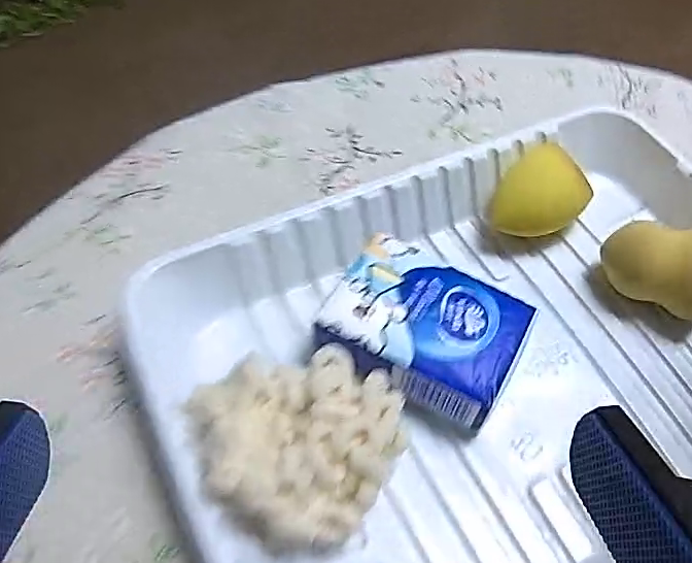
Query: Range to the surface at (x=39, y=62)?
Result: 1187 mm
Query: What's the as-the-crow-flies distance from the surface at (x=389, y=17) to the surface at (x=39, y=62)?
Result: 762 mm
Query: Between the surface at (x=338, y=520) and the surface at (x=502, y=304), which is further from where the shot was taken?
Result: the surface at (x=502, y=304)
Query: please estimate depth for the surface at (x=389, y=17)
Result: 1271 mm
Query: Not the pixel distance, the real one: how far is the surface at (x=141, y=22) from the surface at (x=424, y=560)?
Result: 1337 mm
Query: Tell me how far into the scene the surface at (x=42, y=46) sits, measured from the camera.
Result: 1224 mm
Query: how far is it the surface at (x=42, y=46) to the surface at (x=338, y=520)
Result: 1359 mm
